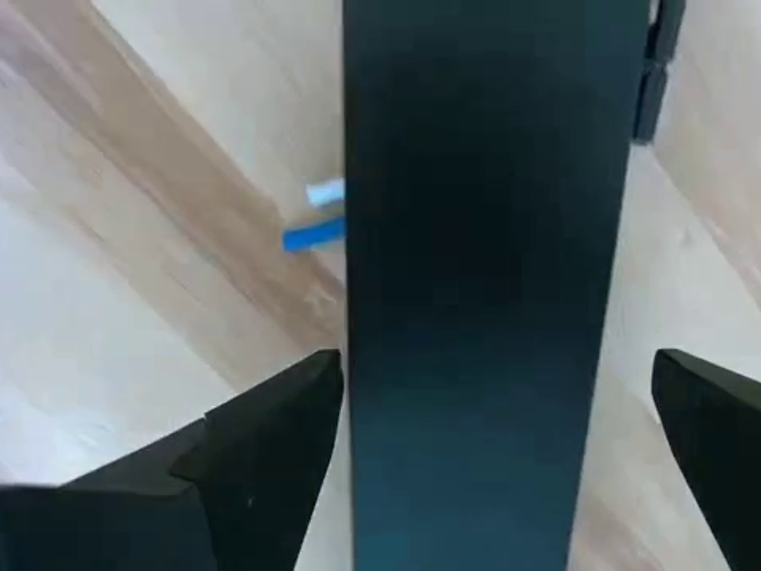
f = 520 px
Prompt: How far is the fingertip position from the flat black strip located at (482,286)? [cm] Tell me briefly.
Response: 3.3 centimetres away.

